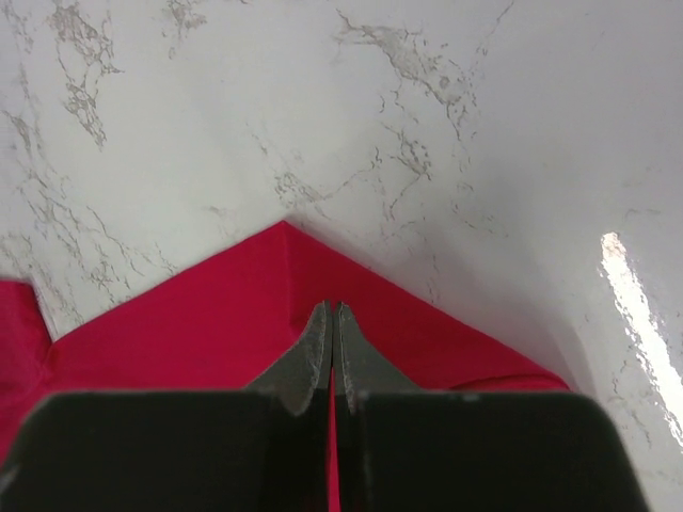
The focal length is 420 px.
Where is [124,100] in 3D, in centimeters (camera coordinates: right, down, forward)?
(-13.5, -9.8, 26.0)

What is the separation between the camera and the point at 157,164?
0.257 meters

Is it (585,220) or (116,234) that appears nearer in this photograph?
(585,220)

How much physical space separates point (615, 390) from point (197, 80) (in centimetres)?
24.9

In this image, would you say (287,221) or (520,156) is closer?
(520,156)

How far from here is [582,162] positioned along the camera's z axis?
0.153m

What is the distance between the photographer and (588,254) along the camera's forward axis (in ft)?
0.518

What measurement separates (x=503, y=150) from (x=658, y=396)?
110mm

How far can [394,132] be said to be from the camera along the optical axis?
184mm

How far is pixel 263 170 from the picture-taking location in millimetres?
221

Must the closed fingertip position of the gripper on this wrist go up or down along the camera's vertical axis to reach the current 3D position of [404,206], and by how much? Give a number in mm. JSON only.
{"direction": "up", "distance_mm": 44}

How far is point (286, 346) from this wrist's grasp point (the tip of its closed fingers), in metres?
0.093

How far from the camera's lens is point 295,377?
84 millimetres

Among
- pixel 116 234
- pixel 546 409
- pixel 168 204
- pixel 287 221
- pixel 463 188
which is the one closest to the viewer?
pixel 546 409

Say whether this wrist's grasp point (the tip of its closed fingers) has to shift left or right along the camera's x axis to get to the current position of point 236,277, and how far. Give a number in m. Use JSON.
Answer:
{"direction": "left", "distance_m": 0.058}

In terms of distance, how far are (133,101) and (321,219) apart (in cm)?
14.9

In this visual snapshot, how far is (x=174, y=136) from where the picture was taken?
0.245 meters

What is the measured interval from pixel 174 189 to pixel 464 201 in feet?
0.569

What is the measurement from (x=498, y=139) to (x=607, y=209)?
48 millimetres

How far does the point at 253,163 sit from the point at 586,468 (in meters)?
0.213

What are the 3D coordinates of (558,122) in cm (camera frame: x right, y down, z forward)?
(8.2, -5.0, 15.4)

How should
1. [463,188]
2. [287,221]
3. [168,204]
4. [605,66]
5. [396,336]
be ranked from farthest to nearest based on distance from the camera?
[168,204] → [287,221] → [396,336] → [463,188] → [605,66]

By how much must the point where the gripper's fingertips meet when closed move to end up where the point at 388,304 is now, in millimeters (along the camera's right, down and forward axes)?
(25, 2, 48)

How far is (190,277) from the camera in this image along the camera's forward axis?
0.260m

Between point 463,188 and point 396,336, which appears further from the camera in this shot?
point 396,336

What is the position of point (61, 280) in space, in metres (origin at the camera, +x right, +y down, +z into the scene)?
(-0.225, 0.019, 0.334)

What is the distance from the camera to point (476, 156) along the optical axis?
0.558 feet
